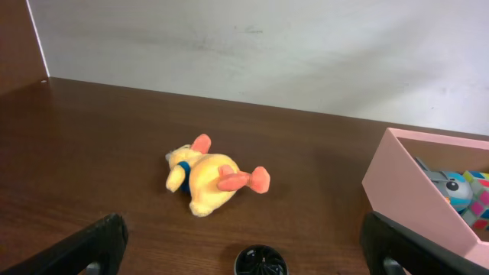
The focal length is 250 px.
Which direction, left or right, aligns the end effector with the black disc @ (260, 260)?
right
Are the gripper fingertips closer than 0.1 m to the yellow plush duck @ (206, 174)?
No
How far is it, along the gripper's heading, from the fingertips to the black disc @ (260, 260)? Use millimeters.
94
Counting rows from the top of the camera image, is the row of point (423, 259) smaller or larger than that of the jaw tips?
Larger
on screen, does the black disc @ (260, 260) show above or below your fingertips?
Below
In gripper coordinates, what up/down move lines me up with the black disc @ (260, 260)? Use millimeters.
down: 142
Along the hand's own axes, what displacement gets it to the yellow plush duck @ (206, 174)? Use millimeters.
left: 46, down: 99, forward: 179
